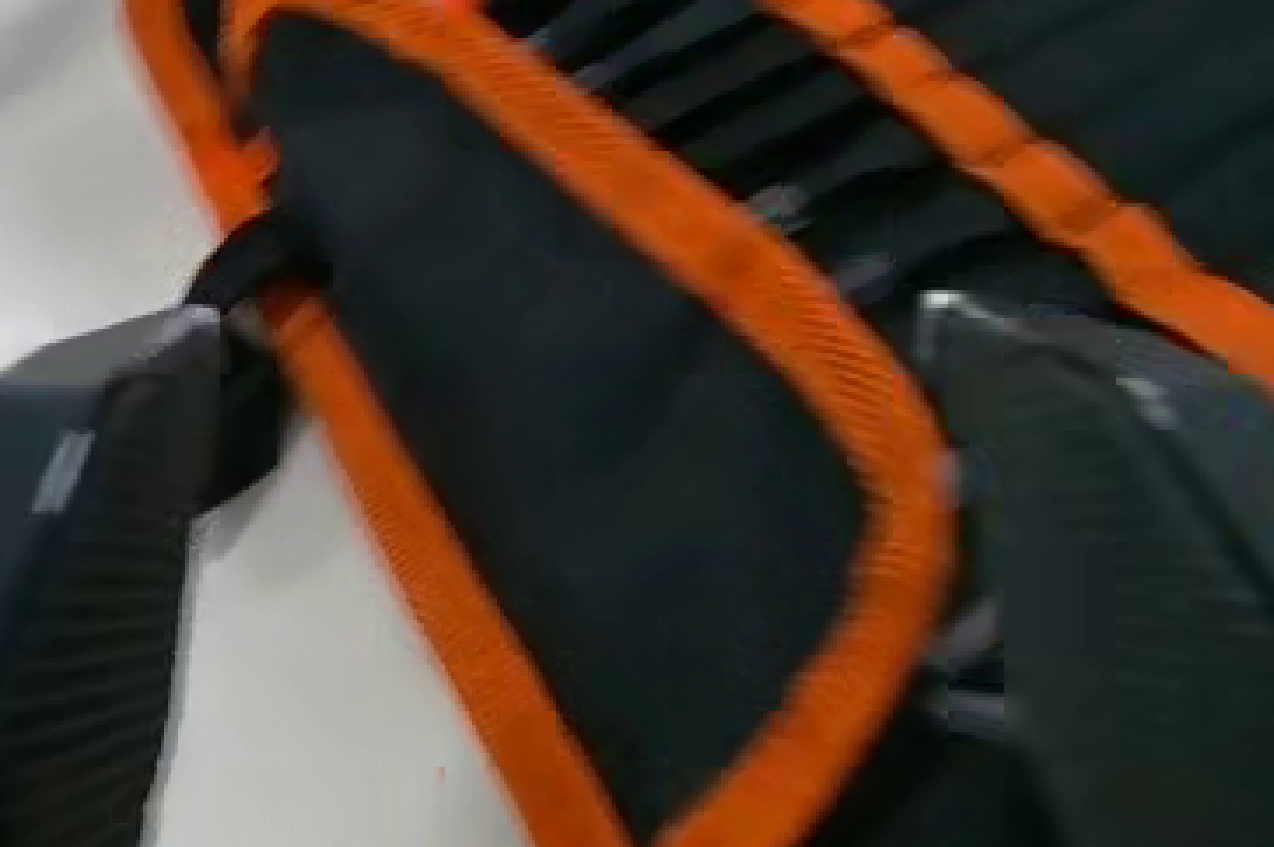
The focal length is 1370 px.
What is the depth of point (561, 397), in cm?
16.9
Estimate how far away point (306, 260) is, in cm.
21.7
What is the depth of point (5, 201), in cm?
25.3
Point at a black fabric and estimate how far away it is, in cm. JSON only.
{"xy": [659, 509], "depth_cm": 15.5}
